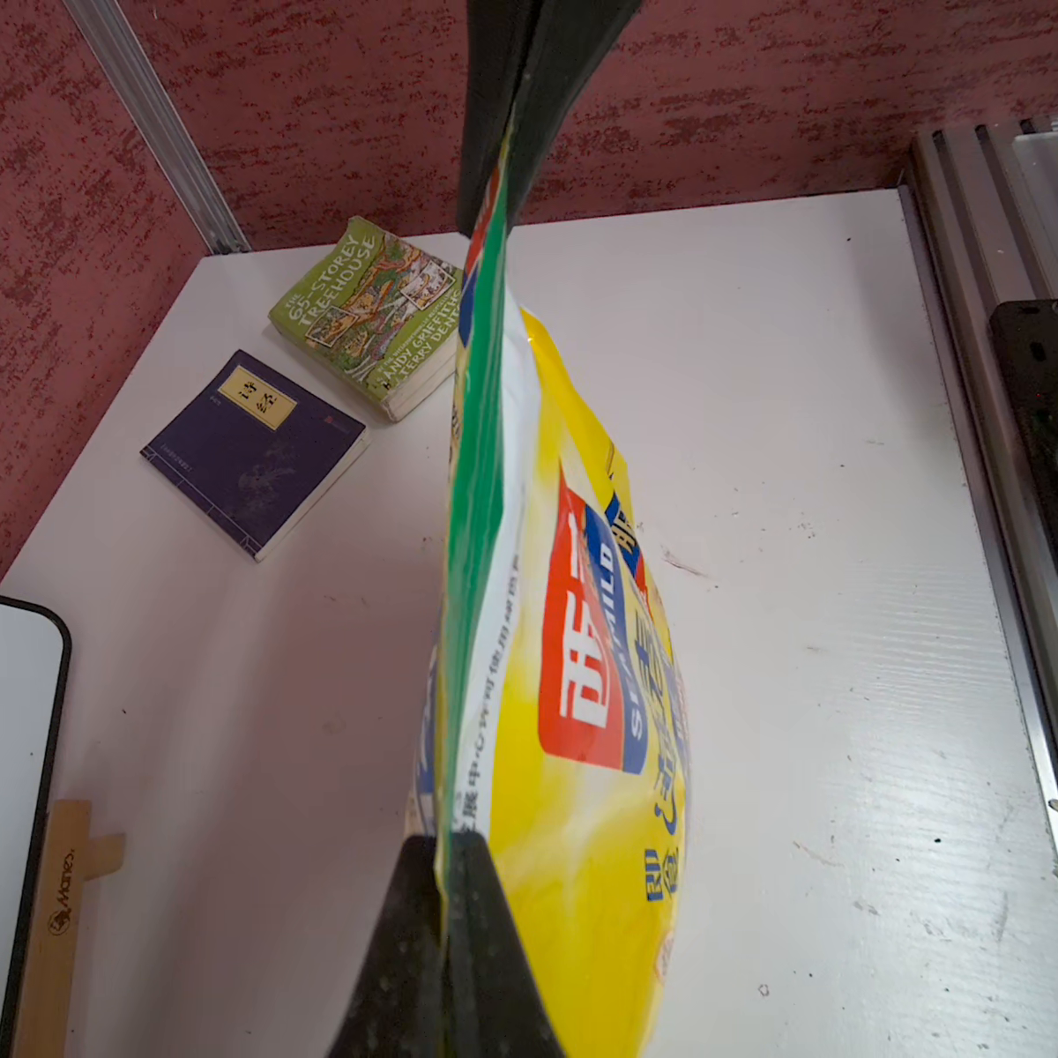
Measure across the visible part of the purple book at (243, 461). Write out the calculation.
True size ≈ 13.1 cm
Edges: (199, 509), (309, 391)
Size in pixels = √((309 - 199)² + (509 - 391)²) = 161 px
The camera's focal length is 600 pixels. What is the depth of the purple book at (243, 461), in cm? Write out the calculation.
Distance = focal length · true size / size in pixels = 600 · 13.1 / 161 = 48.8 cm
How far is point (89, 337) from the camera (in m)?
0.603
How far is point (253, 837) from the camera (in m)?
0.349
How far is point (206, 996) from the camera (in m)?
0.313
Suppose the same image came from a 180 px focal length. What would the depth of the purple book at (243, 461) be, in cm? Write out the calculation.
Distance = focal length · true size / size in pixels = 180 · 13.1 / 161 = 14.6 cm
